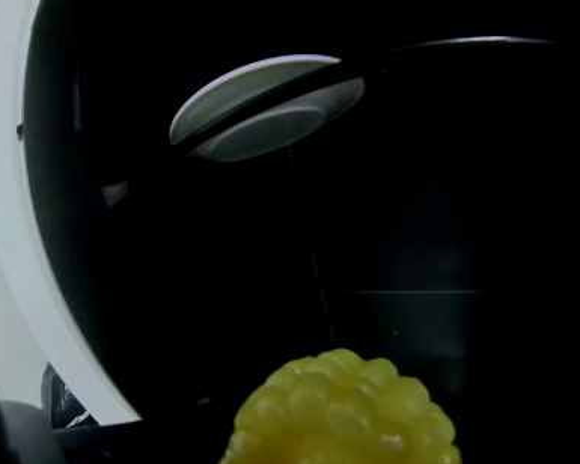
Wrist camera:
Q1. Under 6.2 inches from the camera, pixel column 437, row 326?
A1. nope

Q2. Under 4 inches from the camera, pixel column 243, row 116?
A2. nope

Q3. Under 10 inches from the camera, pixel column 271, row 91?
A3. yep

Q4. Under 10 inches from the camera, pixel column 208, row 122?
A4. yep

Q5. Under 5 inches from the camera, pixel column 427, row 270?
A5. nope

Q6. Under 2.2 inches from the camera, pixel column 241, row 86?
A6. nope

